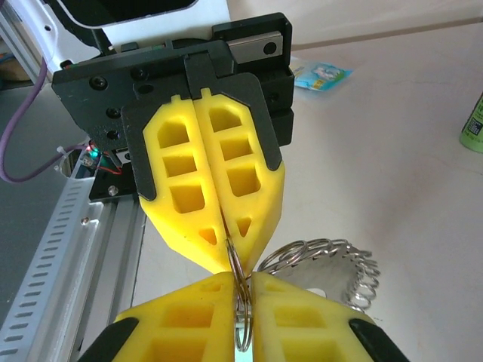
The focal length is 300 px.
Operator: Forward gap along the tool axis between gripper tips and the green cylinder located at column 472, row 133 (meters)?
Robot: 0.29 m
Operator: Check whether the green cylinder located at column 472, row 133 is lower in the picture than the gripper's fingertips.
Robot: no
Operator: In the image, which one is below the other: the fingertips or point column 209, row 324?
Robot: point column 209, row 324
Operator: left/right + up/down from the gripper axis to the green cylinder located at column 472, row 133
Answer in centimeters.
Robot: 29 cm right, 4 cm down
